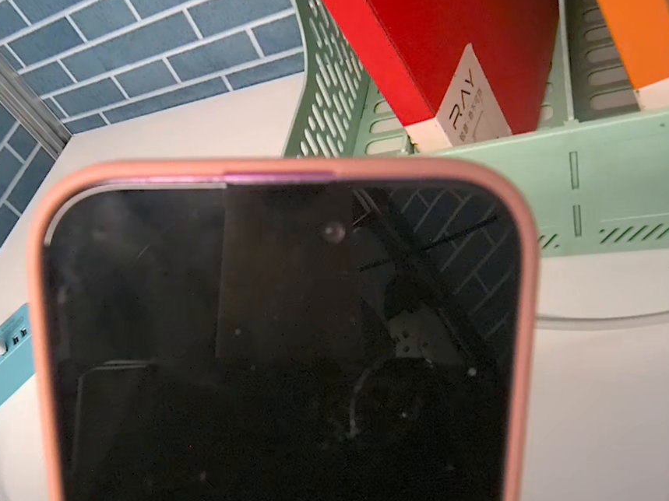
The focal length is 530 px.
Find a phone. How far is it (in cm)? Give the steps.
Pixel: (286, 314)
Opposite edges: (45, 444), (522, 444)
Span in pixels = 522 - 45 = 477 px
Physical span ~ 7.2 cm
Distance from the camera = focal length * physical span / span in pixels = 530 * 7.2 / 477 = 8.0 cm
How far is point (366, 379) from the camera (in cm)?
7.7
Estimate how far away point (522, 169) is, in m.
0.268
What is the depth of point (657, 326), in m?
0.265
